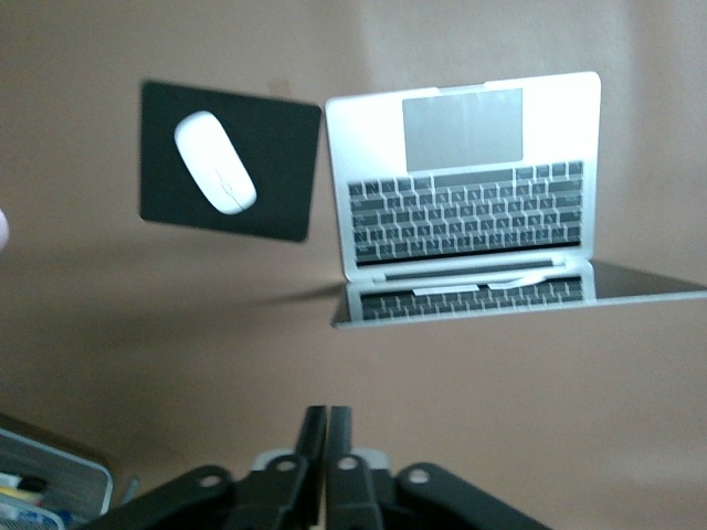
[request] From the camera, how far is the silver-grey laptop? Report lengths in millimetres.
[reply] ~497 millimetres
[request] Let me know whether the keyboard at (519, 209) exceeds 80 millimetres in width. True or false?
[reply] True
